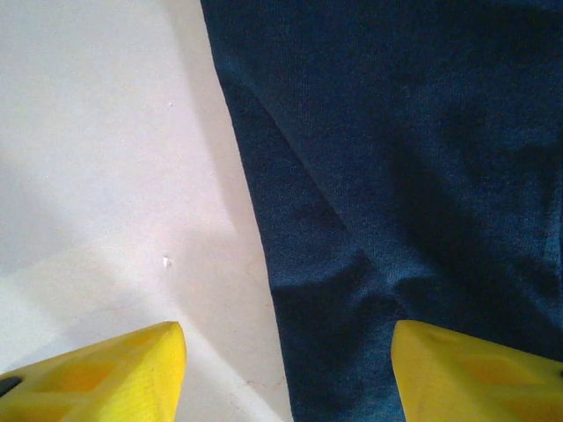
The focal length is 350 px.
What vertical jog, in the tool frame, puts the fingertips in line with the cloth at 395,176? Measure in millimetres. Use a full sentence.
The up/down offset of the cloth at 395,176 from the tool axis, in gripper coordinates, is 33 mm up.
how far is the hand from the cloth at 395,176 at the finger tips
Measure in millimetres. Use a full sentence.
The gap between the jaw tips and the cloth at 395,176 is about 61 mm.
